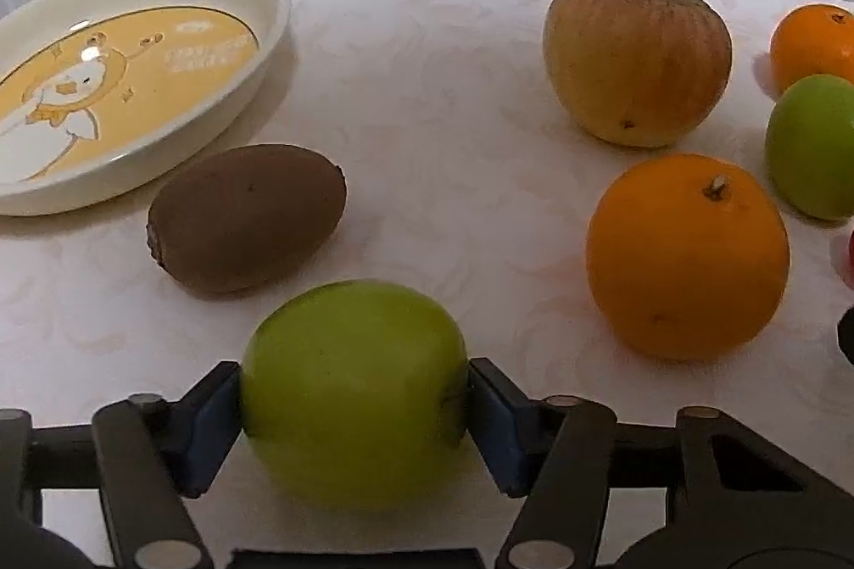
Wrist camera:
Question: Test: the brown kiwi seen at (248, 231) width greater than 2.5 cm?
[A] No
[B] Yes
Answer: B

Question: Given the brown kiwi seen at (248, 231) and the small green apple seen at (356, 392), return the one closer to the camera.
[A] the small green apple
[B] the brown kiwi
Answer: A

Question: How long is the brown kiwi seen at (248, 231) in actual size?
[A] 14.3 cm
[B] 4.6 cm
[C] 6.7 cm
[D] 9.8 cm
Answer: C

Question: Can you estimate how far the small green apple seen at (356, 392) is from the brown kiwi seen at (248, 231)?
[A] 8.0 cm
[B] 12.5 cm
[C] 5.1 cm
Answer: A

